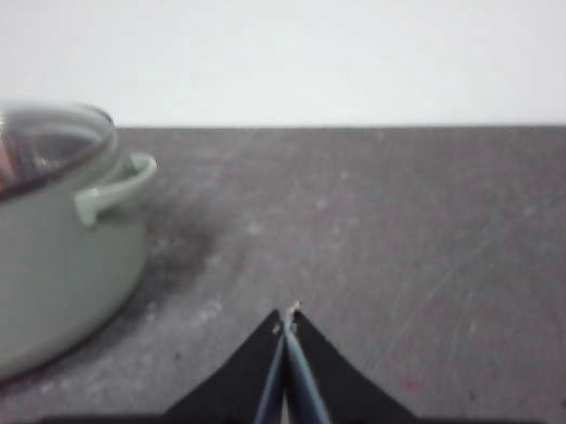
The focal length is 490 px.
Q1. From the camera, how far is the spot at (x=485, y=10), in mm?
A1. 677mm

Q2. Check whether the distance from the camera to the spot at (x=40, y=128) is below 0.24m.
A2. nope

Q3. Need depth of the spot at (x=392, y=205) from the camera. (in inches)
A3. 21.0in

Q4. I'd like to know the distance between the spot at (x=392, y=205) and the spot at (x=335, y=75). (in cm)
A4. 30.7cm

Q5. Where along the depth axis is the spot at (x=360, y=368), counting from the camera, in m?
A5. 0.326m

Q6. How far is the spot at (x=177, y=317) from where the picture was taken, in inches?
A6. 15.3in

